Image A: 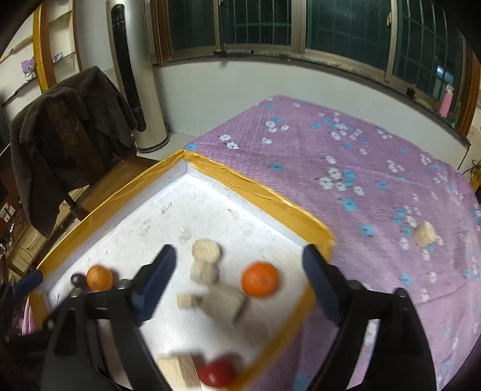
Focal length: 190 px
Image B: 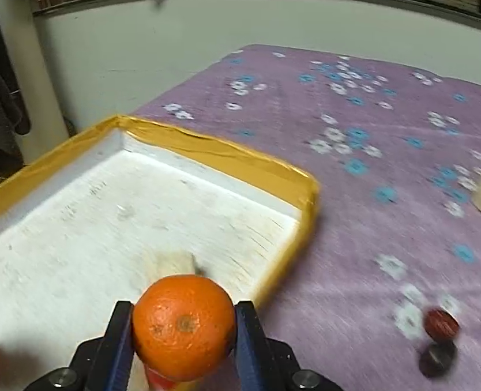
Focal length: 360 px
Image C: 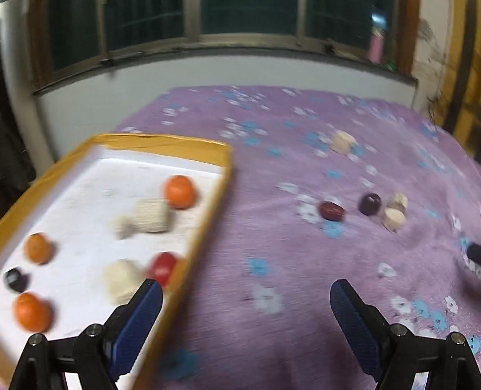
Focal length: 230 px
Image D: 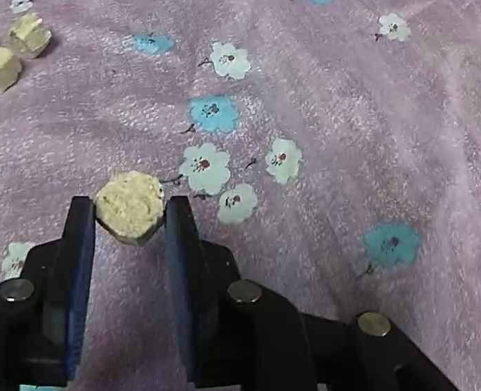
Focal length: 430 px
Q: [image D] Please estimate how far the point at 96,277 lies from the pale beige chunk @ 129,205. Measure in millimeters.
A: 48
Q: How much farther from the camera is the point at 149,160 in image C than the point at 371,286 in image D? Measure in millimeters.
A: 146
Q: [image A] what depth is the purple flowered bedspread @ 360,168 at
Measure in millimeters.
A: 281
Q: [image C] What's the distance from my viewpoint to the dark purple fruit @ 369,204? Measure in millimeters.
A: 223
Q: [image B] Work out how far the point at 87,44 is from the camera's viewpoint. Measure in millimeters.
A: 1565
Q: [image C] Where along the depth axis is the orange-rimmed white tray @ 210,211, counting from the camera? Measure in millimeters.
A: 181
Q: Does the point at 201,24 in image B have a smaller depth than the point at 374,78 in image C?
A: Nope
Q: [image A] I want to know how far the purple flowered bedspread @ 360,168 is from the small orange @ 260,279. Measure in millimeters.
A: 276
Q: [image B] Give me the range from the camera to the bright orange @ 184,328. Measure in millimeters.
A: 93
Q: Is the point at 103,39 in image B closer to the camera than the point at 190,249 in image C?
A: Nope
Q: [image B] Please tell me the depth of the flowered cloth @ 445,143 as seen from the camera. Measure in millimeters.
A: 377
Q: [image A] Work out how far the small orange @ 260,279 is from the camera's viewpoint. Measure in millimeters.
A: 141
